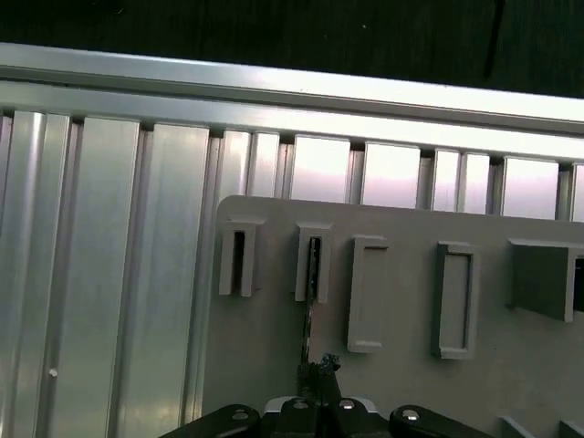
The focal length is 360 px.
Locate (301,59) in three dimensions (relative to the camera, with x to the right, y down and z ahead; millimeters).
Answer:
(31, -475, 1041)

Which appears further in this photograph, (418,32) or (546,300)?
(418,32)

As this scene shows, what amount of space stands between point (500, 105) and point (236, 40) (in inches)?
39.28

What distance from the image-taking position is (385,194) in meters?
0.201

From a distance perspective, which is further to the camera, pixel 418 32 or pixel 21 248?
pixel 418 32

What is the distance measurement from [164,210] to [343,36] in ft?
3.379

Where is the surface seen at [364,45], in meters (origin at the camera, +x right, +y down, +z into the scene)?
(0.215, -0.522, 1.047)

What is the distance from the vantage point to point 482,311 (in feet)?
0.635

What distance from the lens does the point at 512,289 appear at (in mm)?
193

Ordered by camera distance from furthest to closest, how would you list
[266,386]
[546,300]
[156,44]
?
1. [156,44]
2. [266,386]
3. [546,300]

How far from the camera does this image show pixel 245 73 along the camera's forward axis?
0.662 ft

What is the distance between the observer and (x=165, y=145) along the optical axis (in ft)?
0.660

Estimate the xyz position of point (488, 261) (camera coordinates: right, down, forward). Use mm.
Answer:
(107, 20, 194)

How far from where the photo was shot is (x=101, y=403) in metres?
0.198

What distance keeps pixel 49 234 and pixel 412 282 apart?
20.1 cm

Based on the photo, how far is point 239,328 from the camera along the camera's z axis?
193mm

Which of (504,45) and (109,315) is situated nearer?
(109,315)

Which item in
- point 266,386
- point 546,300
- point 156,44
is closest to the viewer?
point 546,300

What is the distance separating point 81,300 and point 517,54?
1.286 meters

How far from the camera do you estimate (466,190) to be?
20.2 centimetres

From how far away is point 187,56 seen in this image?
103.8cm

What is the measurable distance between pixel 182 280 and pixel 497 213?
0.593 ft

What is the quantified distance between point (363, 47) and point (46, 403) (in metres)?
1.103
